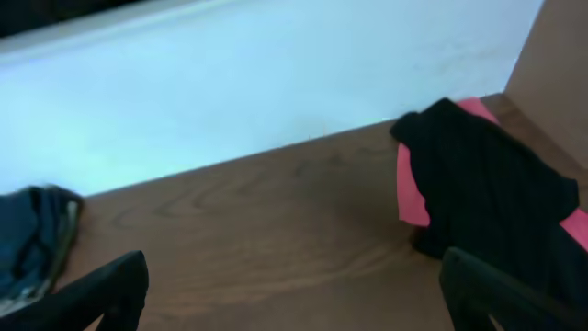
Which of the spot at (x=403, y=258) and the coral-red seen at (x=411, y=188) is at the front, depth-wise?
The spot at (x=403, y=258)

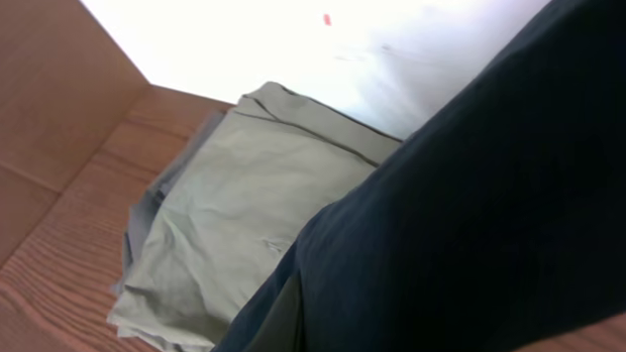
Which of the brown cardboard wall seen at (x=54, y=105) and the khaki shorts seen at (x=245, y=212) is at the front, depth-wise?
The khaki shorts

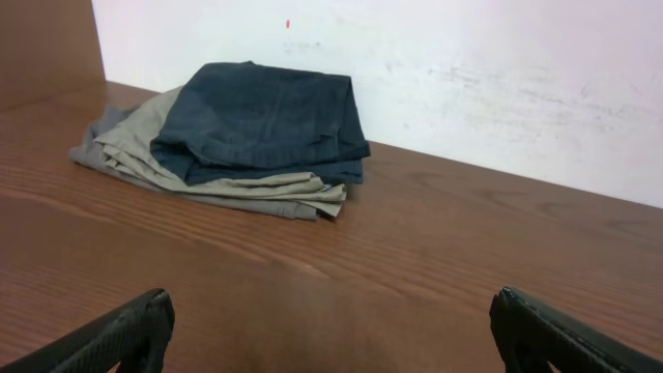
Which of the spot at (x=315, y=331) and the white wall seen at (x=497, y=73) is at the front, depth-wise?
The spot at (x=315, y=331)

